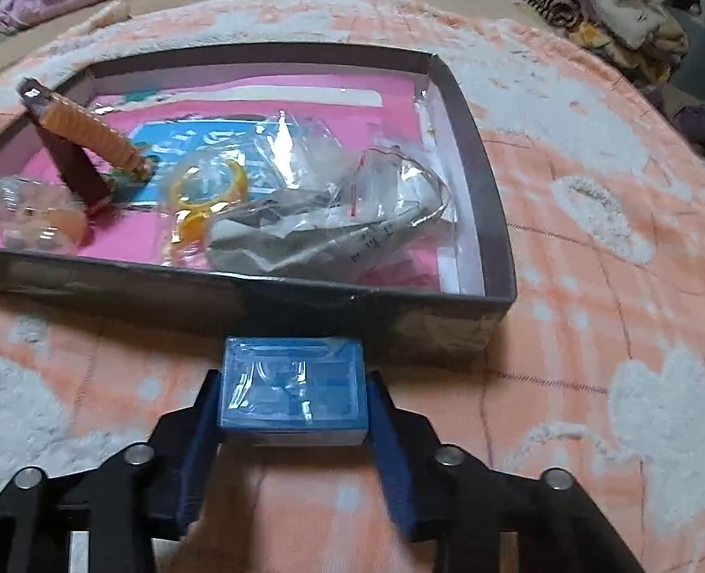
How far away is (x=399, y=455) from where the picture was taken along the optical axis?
0.084 meters

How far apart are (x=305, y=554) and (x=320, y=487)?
2.3cm

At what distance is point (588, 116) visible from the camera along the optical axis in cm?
30.0

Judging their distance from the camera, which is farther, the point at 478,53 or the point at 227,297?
the point at 478,53

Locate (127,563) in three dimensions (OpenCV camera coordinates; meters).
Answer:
(-0.035, 0.047, 0.043)

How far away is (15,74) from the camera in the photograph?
0.371m

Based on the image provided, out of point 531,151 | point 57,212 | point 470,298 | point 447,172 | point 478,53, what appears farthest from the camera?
point 478,53

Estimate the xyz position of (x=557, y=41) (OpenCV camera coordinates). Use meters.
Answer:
(0.346, -0.383, 0.458)

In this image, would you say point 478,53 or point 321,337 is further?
point 478,53

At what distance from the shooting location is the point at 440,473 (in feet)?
0.250

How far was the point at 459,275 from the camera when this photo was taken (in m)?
0.154

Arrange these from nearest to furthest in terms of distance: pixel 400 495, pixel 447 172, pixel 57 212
pixel 400 495 → pixel 57 212 → pixel 447 172

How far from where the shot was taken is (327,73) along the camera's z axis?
0.853ft

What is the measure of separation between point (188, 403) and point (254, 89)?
0.762 ft

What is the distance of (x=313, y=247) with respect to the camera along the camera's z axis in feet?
0.359

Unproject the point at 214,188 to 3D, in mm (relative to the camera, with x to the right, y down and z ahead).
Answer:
(-60, -44, 159)

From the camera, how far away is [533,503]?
0.069 meters

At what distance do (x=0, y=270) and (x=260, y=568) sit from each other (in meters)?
0.156

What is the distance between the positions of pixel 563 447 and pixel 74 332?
0.197m

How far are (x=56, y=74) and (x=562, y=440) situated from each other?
59.3 cm

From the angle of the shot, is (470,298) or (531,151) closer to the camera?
(470,298)

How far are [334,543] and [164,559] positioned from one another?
0.055 m

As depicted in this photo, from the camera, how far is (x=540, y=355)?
0.137m
